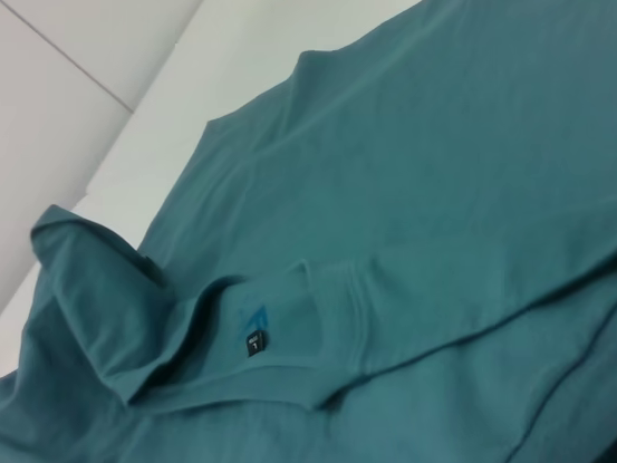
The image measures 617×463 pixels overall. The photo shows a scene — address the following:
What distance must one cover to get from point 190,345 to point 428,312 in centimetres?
19.2

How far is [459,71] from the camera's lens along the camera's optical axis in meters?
0.417

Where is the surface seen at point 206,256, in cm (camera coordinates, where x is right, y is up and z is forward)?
(-7.6, -1.8, 50.6)

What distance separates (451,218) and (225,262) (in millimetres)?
195

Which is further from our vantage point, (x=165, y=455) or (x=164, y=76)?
(x=164, y=76)

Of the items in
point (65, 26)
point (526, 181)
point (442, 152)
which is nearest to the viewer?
point (526, 181)

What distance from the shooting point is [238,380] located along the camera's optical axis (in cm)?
37.2

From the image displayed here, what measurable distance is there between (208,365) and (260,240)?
0.099 meters

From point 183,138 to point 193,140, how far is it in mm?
38

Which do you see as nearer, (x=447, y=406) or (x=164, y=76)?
(x=447, y=406)

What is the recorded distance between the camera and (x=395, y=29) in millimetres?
526

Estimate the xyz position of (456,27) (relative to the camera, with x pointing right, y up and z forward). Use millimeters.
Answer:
(99, 136, 453)

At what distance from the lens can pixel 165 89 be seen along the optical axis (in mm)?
1030

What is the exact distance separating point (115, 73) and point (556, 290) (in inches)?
39.46

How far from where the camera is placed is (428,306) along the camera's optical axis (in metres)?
0.299

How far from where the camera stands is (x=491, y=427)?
0.236m

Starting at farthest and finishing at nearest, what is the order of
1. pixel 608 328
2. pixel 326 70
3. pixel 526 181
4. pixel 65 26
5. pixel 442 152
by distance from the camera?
pixel 65 26 → pixel 326 70 → pixel 442 152 → pixel 526 181 → pixel 608 328

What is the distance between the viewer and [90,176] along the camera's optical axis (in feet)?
3.524

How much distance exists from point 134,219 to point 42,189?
34.8 cm

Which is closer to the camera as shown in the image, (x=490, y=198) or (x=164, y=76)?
(x=490, y=198)

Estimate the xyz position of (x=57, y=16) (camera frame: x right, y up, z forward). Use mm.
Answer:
(-388, 333, 1071)

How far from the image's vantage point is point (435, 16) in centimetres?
48.8

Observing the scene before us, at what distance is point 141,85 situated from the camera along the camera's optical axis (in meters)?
1.155
